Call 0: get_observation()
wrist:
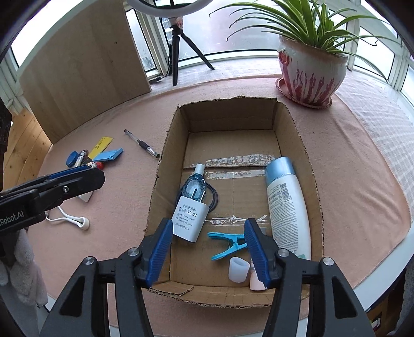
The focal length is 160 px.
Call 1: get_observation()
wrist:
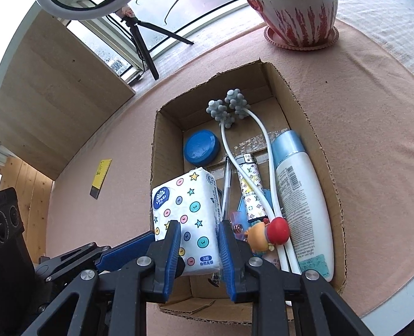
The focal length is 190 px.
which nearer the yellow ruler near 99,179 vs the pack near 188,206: pack
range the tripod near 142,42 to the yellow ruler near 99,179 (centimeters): 35.4
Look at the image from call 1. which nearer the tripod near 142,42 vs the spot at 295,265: spot at 295,265
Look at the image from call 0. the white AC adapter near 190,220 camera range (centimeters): 17.4
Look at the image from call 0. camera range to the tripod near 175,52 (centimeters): 33.9
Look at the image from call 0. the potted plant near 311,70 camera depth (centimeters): 19.3
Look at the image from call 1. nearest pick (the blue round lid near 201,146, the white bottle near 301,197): white bottle
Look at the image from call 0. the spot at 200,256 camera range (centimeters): 18.0
